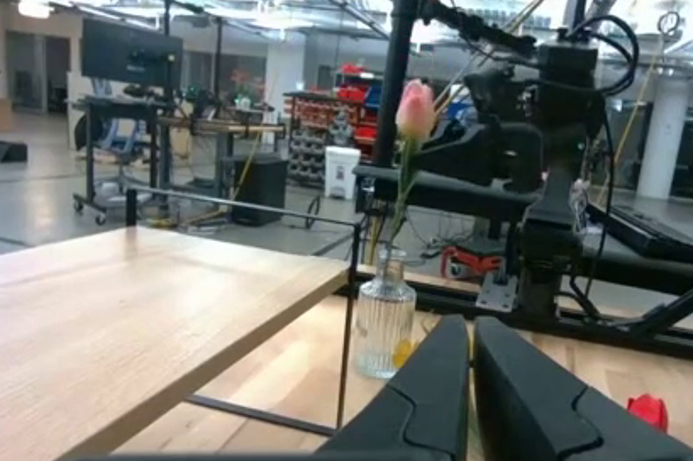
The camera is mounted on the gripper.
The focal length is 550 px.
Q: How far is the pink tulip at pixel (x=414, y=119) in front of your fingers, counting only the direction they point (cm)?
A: 43.3 cm
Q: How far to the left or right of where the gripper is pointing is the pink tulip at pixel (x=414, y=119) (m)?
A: left: 0.019 m
